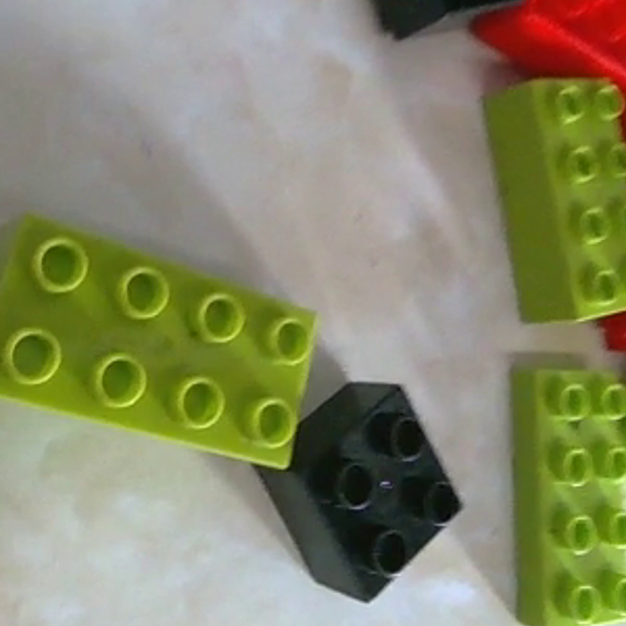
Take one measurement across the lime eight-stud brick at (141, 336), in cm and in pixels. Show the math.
True size ~ 3.1 cm
Endpoints: (118, 426), (162, 259)
Size in the image = sqrt((162 - 118)**2 + (426 - 259)**2) = 173 px
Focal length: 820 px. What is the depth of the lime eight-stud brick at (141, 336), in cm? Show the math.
Depth = focal length * true size / size in the image = 820 * 3.1 / 173 = 14.7 cm
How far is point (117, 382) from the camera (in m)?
0.145
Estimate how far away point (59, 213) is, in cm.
16.6
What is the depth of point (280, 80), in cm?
19.8
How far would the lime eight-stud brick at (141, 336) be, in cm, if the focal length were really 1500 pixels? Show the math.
Depth = focal length * true size / size in the image = 1500 * 3.1 / 173 = 26.9 cm
